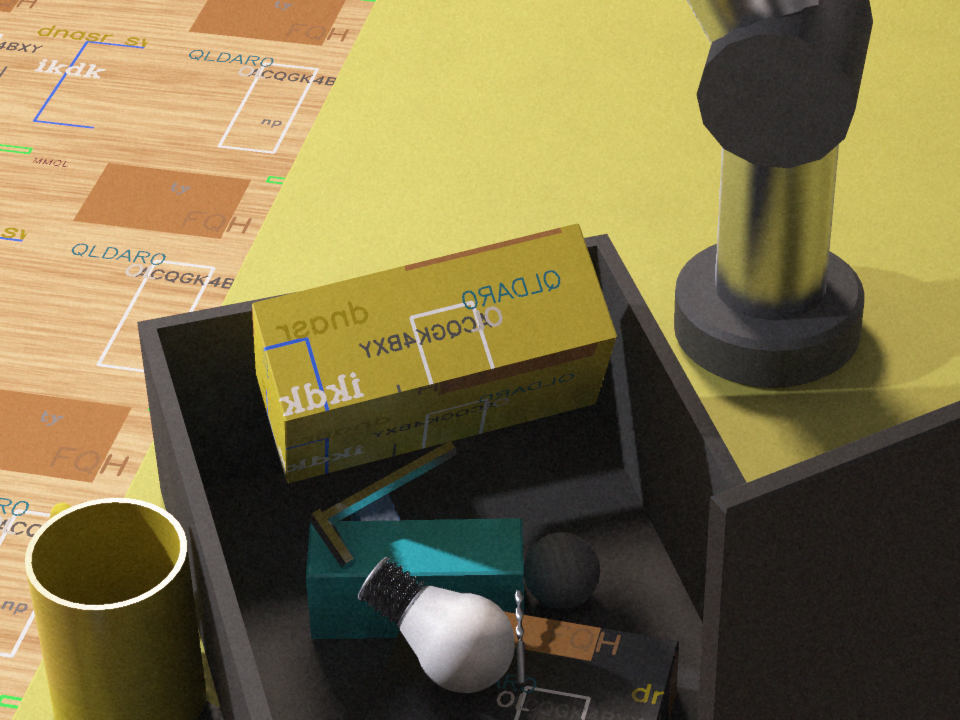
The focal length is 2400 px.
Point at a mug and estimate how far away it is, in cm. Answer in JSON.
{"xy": [120, 640], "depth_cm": 113.8}
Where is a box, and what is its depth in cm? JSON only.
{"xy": [432, 351], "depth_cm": 116.4}
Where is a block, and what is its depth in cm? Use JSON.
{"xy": [420, 553], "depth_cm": 122.4}
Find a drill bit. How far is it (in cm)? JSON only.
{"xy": [520, 643], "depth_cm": 117.6}
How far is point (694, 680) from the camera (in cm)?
121.6
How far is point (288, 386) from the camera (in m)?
1.15
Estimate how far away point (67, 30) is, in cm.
293.3
